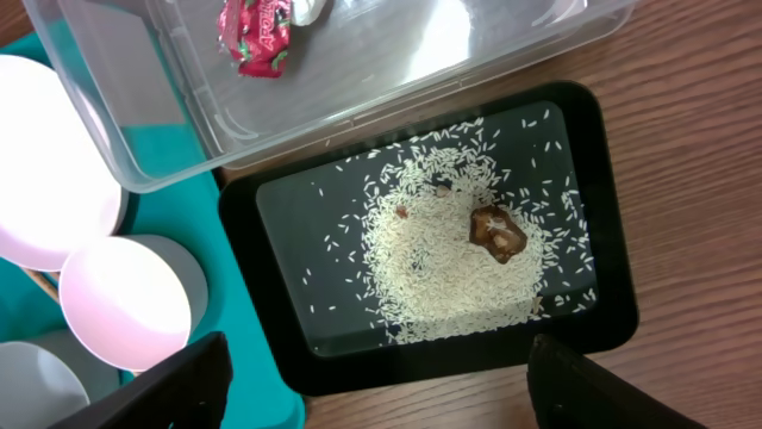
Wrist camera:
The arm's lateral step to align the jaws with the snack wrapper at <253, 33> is 80 millimeters left.
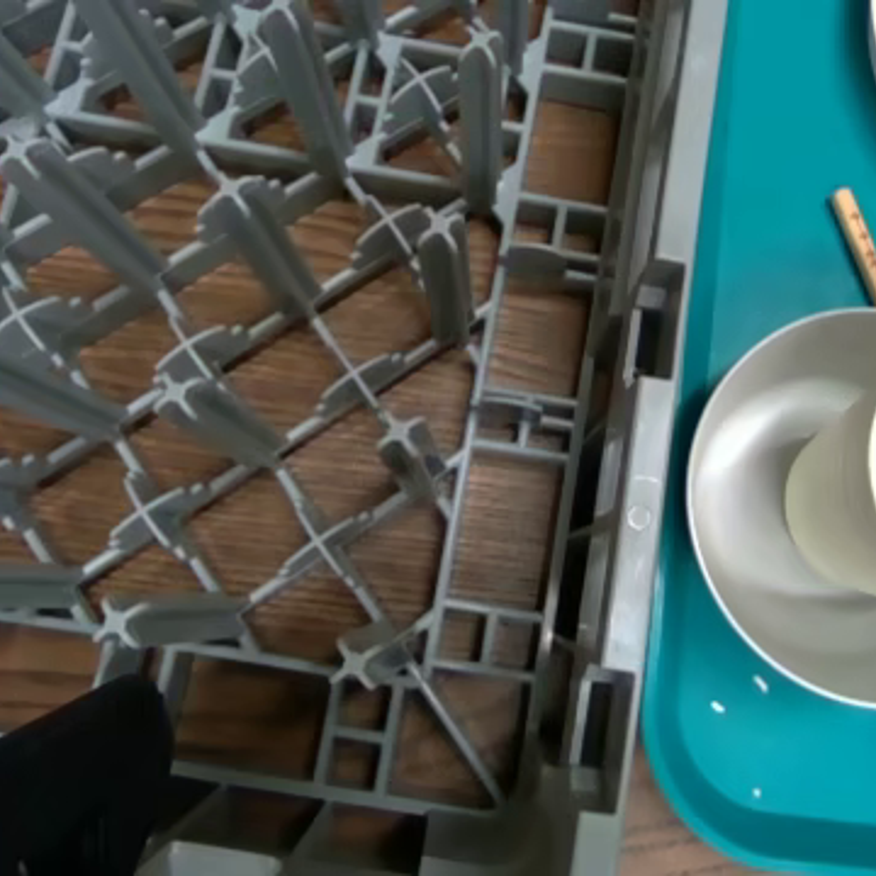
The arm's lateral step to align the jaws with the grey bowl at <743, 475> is 68 millimeters right.
